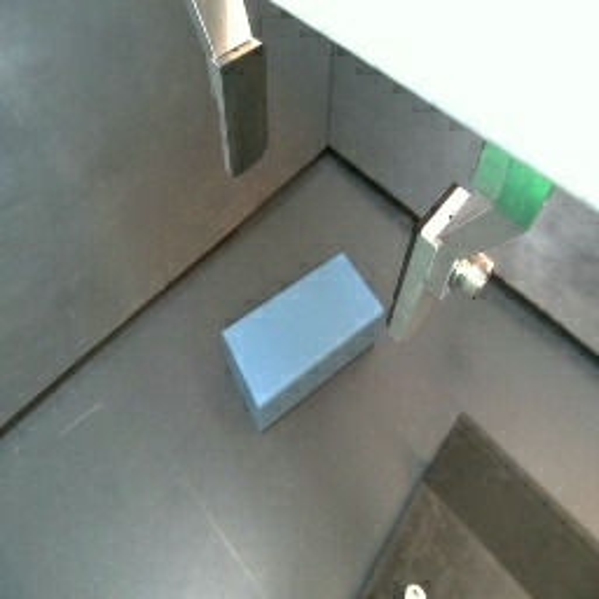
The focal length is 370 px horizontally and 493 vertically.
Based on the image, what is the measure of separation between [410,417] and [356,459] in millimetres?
45

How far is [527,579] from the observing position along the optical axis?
0.652 ft

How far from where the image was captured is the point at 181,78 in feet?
0.93

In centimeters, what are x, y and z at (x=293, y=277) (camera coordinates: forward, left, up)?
(30.3, -0.1, 1.5)

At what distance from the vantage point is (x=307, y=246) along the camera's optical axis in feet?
1.05

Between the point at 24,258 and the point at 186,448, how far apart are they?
14.0cm

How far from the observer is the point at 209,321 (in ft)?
0.93

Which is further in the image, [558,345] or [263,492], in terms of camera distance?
[558,345]

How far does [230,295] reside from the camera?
294 millimetres

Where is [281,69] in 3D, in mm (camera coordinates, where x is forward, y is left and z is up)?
(333, 10, 160)

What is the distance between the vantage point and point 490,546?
8.16 inches

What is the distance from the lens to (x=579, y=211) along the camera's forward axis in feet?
0.89

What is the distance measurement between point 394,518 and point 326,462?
1.87 inches

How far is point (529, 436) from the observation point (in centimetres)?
24.7

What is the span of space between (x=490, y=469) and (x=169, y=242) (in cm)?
24.7

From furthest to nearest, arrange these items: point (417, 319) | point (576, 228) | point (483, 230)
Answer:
point (576, 228) > point (417, 319) > point (483, 230)

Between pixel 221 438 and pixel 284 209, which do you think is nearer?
pixel 221 438

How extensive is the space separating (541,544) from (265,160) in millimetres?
283

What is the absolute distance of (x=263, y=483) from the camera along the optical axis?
9.03 inches

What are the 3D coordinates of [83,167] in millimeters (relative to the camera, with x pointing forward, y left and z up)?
(251, 145, 70)

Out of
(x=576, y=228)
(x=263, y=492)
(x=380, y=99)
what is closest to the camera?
(x=263, y=492)

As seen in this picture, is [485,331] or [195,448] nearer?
[195,448]

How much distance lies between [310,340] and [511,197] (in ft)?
0.52
